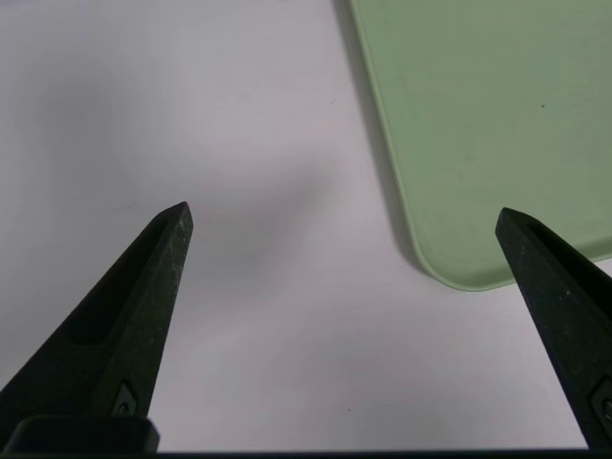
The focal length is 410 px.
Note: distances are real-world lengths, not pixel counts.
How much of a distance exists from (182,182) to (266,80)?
0.245 feet

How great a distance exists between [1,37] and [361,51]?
0.204 metres

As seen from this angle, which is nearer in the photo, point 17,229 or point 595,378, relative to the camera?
point 595,378

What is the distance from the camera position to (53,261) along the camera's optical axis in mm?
242

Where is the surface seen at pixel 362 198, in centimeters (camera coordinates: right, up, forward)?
(3.2, 1.7, 23.1)

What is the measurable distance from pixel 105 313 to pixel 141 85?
0.189m

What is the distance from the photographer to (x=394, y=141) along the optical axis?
0.226 metres

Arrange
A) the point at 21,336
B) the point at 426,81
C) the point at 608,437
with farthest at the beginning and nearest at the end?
the point at 21,336 > the point at 426,81 > the point at 608,437

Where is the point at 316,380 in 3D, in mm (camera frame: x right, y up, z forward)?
(6, -88, 239)

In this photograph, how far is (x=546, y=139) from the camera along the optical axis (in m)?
0.222

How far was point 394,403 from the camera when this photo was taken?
238 millimetres

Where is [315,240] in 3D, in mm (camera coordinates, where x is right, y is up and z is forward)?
(5, -6, 234)

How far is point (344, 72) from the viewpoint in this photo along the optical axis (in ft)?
0.744

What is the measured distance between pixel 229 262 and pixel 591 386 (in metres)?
0.186

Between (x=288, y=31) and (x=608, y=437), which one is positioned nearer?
(x=608, y=437)

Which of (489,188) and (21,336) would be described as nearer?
(489,188)

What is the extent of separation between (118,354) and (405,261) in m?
0.182

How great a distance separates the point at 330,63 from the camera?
0.227 meters

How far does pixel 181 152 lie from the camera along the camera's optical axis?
23.4cm

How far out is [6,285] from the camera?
0.244 metres

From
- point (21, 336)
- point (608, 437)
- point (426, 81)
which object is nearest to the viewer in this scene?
point (608, 437)

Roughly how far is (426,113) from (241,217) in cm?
11.7

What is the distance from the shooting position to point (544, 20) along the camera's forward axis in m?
0.218
